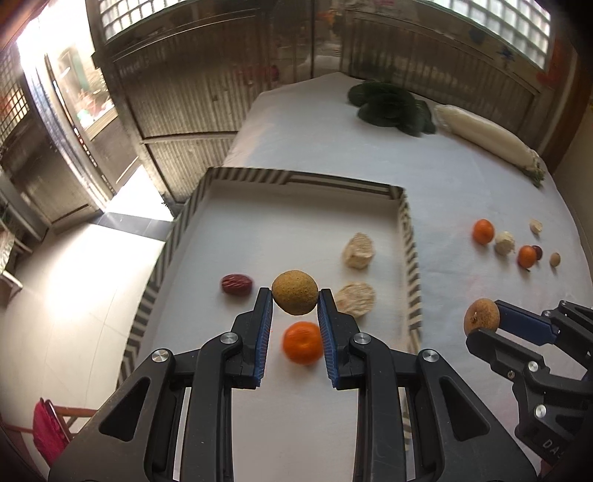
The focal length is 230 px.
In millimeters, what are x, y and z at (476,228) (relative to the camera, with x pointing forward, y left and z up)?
(219, -228, 17)

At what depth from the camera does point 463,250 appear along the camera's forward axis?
0.218 m

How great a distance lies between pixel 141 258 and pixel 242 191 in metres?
1.223

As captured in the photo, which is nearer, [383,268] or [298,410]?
[298,410]

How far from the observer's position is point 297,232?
0.235 metres

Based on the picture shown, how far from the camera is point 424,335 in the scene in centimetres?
17.3

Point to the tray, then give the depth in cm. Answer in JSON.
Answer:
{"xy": [411, 260], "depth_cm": 18.3}

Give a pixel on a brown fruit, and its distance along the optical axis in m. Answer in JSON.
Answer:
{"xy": [295, 293], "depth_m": 0.112}

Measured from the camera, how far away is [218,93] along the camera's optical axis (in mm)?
592

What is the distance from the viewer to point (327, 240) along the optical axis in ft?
0.750

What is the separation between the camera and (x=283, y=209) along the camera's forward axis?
250mm

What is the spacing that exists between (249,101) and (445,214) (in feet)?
2.094

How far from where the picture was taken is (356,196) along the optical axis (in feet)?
0.792

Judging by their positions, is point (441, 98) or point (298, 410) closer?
point (298, 410)

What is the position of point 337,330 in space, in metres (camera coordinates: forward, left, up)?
(0.087, -0.017, -0.036)

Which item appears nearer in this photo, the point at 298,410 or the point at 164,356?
the point at 164,356

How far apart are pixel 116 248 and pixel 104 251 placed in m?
0.115

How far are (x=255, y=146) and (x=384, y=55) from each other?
0.454 meters

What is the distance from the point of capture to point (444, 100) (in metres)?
0.448
